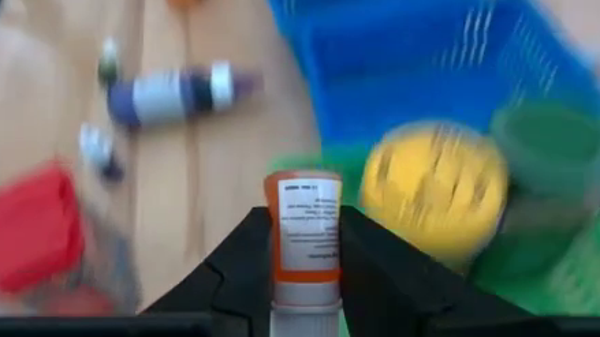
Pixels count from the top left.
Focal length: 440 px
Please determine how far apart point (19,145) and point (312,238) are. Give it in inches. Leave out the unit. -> 14
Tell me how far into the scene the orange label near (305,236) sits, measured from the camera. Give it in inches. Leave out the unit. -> 4
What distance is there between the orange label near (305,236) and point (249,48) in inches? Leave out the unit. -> 13
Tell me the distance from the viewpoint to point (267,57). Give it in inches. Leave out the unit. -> 15
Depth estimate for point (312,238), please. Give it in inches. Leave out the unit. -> 4
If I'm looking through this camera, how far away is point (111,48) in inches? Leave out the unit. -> 15
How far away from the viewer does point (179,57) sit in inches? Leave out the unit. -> 15
